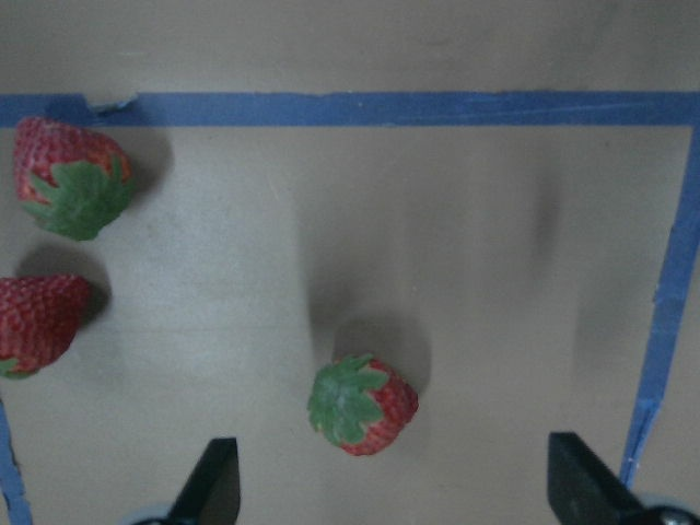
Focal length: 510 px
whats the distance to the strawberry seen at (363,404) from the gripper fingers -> From the end effector fingertips to the strawberry seen at (363,404) it is 1.9 centimetres.
